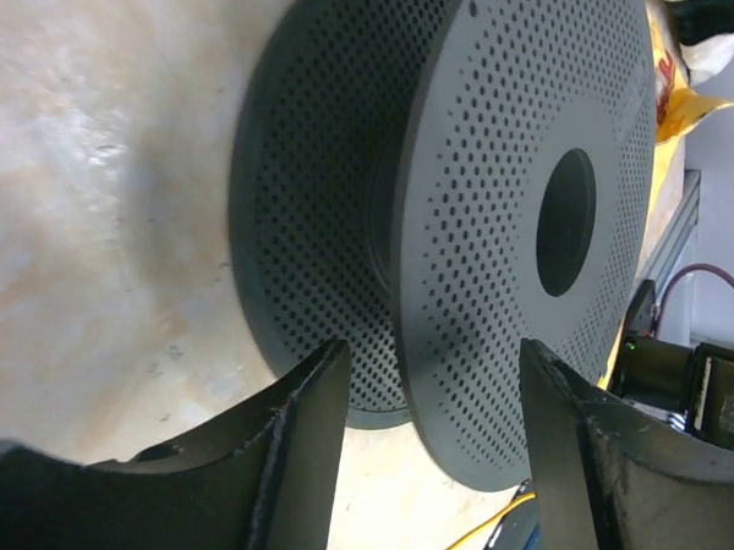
Query: In this image, which is closer: the point at <193, 412> or the point at <712, 119>?
1) the point at <712, 119> 2) the point at <193, 412>
Result: 2
Query: which is deeper the point at <608, 102> or the point at <540, 375>
1) the point at <608, 102> 2) the point at <540, 375>
Result: 1
Query: Depth to the point at <476, 202>, please.
1) 5 in 2) 19 in 3) 3 in 4) 10 in
Result: 1
Query: If I'm looking through this camera, how far away is the point at <527, 131>?
1) 10 in 2) 16 in 3) 6 in
Result: 3
